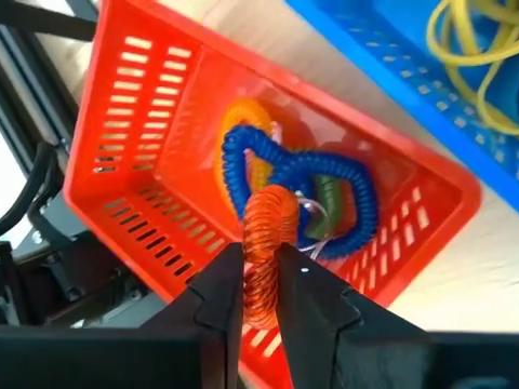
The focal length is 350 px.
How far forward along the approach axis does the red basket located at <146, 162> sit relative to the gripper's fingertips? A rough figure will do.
11 centimeters

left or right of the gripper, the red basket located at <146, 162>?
left

